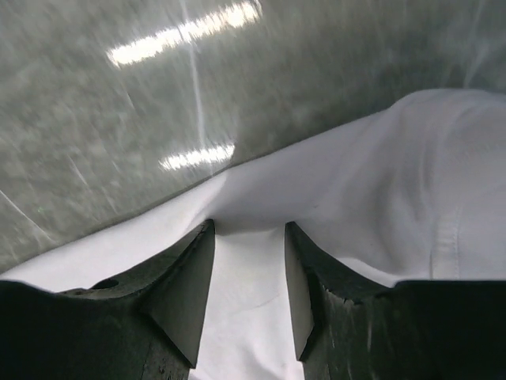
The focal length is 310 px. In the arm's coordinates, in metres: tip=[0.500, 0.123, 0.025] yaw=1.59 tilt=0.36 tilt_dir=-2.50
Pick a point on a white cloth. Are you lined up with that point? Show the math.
White cloth: pixel (398, 190)
Spot straight below the gripper: (249, 224)
Gap right in the picture ~ 0.064 m
Gap up in the picture ~ 0.027 m
Picture right, in the arm's axes = (cos(yaw), sin(yaw)) = (cos(1.59), sin(1.59)) = (-0.019, 1.000)
Picture up, in the arm's axes = (-sin(yaw), cos(yaw)) = (-1.000, -0.019)
Move = gap right * picture right + gap up * picture up = 0.064 * (-0.019, 1.000) + 0.027 * (-1.000, -0.019) = (-0.028, 0.063) m
Target = tip + move = (0.500, 0.123) + (-0.028, 0.063) = (0.472, 0.186) m
Length of the move = sqrt((-0.028)**2 + 0.063**2) = 0.069 m
Lined up (within 0.02 m)? 0.069 >= 0.02, so no
